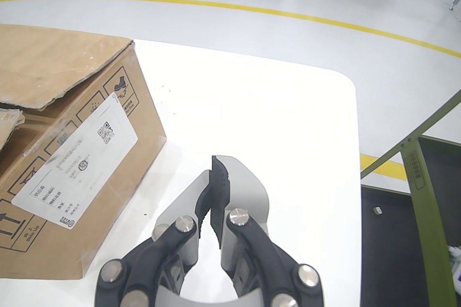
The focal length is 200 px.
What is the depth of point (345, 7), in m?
1.793
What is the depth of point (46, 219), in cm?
17.0
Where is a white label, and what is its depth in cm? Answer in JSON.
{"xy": [76, 160], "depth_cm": 18.2}
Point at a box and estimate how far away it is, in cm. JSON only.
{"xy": [40, 135], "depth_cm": 14.7}
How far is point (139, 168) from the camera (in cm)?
28.2
